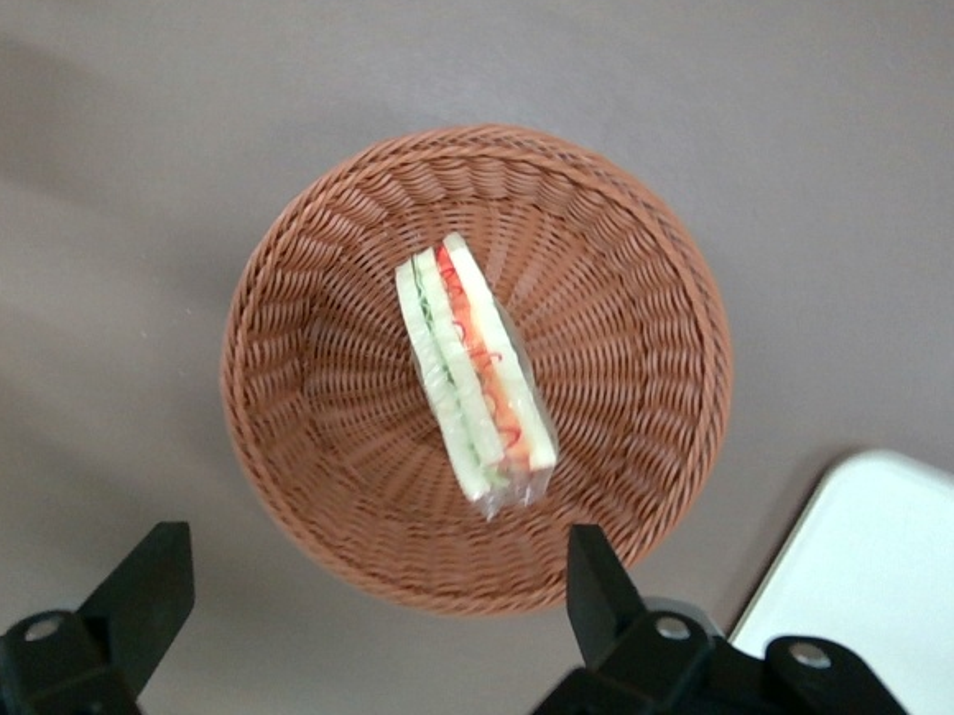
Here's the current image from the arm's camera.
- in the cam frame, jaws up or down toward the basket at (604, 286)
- Up.
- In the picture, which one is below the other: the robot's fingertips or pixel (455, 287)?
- The robot's fingertips appear below pixel (455, 287) in the picture.
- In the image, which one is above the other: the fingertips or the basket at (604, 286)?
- In the image, the basket at (604, 286) is above the fingertips.
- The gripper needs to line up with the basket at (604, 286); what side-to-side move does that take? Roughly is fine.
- 0.12 m to the right to line up with the basket at (604, 286).
